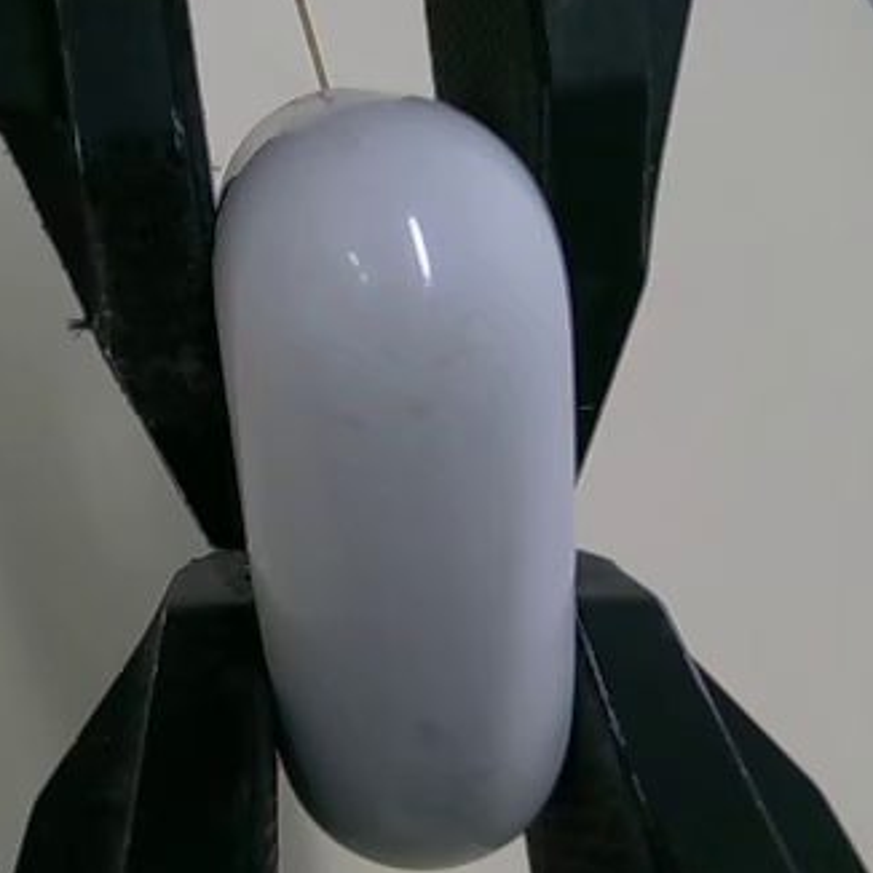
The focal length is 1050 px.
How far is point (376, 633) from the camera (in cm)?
6.2
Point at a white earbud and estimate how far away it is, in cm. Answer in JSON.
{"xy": [392, 290], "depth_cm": 5.8}
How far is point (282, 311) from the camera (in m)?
0.06
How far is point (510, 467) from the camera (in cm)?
6.1
